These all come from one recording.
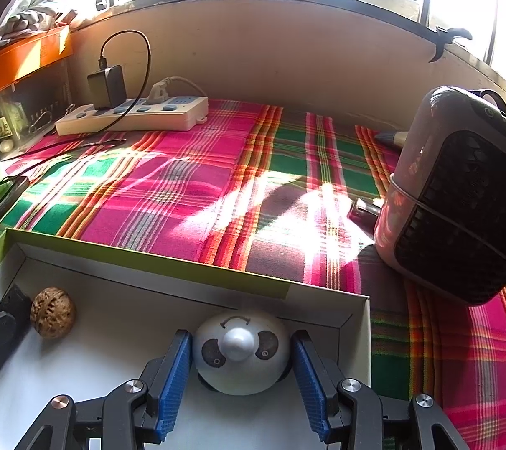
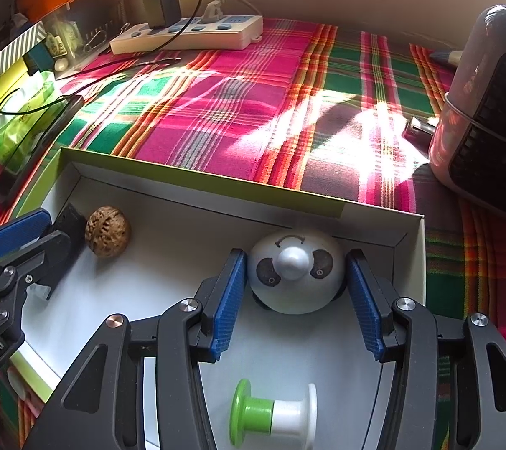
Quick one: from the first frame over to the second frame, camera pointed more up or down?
down
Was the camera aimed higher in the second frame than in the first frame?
no
